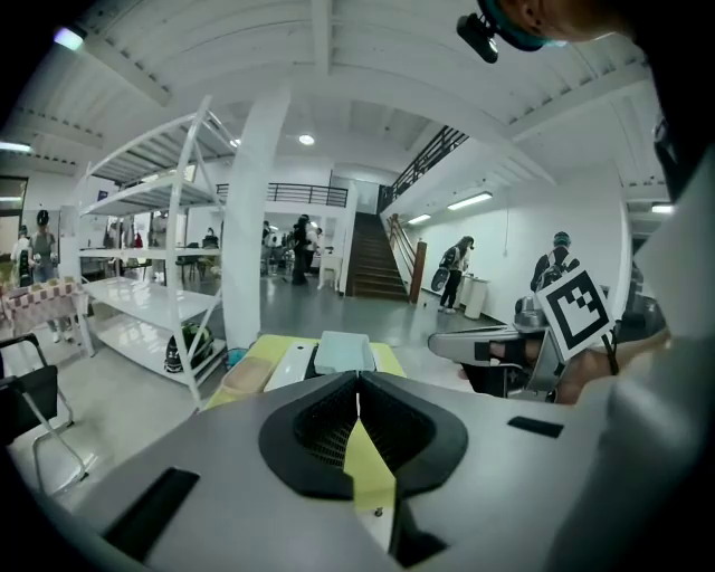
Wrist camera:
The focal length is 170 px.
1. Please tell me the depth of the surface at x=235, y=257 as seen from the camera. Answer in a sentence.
From the look of it, the surface at x=235, y=257 is 1.07 m from the camera.
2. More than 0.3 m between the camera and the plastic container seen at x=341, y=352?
Yes.
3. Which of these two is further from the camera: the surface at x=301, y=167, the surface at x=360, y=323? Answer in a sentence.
From the camera's viewpoint, the farther of the surface at x=301, y=167 and the surface at x=360, y=323 is the surface at x=301, y=167.
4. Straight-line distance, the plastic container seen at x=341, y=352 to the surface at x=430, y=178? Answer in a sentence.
The actual distance between the plastic container seen at x=341, y=352 and the surface at x=430, y=178 is close to 3.61 m.
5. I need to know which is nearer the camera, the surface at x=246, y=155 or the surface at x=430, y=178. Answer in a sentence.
In the depth comparison of the surface at x=246, y=155 and the surface at x=430, y=178, the closer one is the surface at x=246, y=155.
